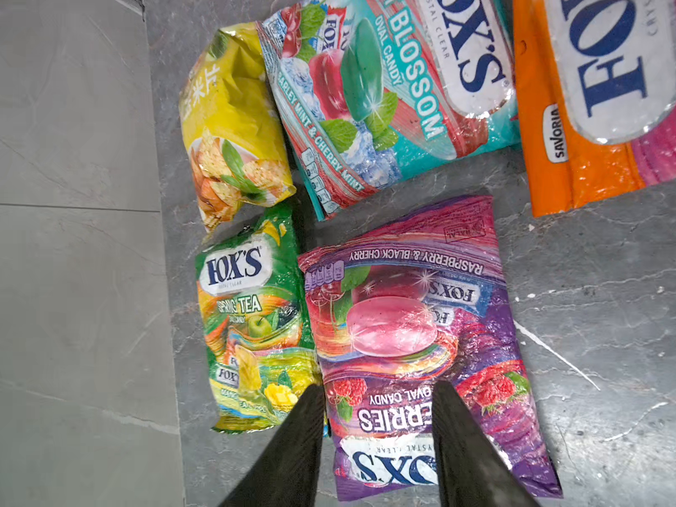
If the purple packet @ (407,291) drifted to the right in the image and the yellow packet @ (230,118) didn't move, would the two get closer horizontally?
no
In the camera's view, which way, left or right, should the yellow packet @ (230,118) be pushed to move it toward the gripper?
right
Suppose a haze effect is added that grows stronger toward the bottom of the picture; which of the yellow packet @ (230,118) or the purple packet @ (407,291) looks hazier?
the purple packet
